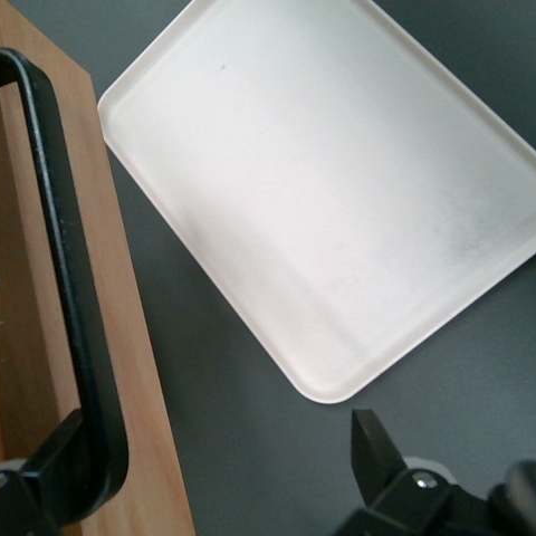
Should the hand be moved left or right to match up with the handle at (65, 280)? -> Left
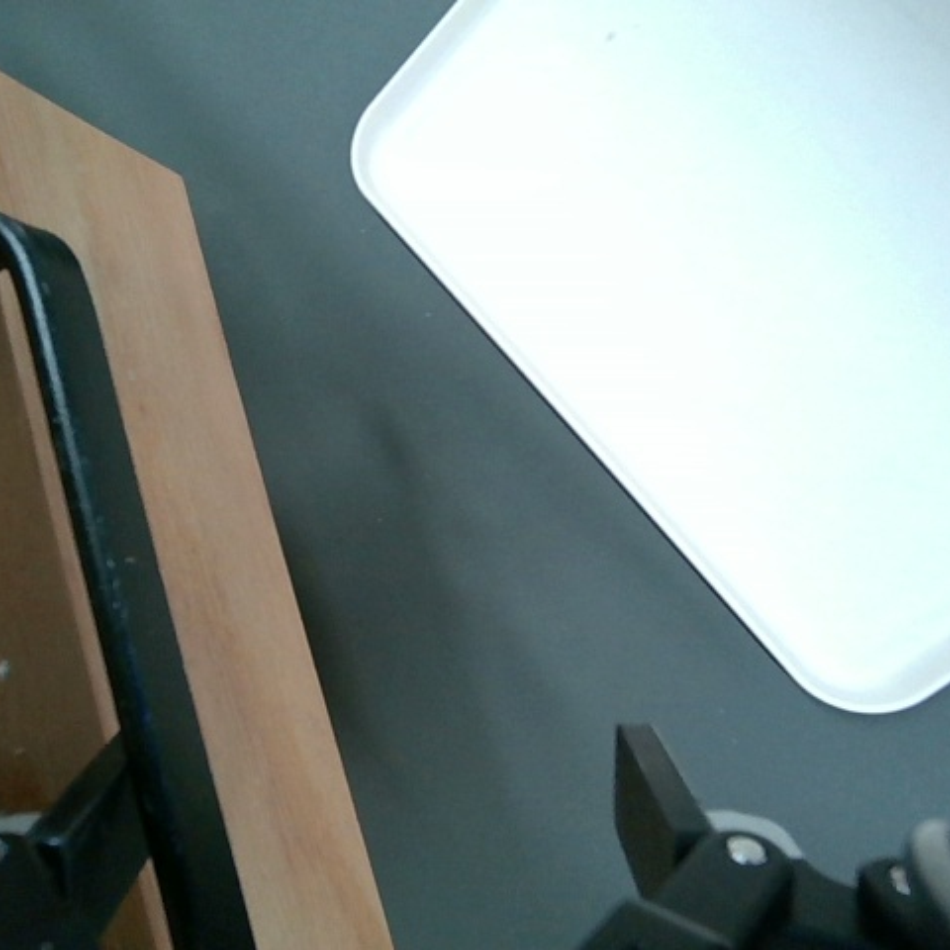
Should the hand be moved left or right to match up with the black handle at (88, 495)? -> Left
